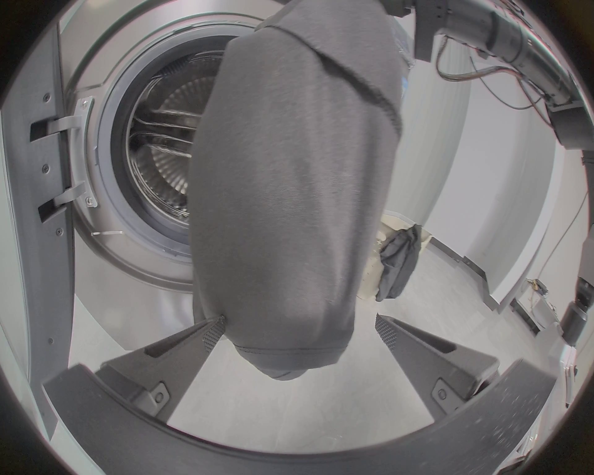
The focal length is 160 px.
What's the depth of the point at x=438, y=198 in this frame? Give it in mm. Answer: about 1715 mm
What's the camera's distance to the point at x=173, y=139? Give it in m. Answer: about 0.310 m
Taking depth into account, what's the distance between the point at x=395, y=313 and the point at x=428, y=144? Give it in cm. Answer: about 140.4 cm
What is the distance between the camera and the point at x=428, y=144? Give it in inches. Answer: about 40.5 in
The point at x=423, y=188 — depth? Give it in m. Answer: about 1.383 m
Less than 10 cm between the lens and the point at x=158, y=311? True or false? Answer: false
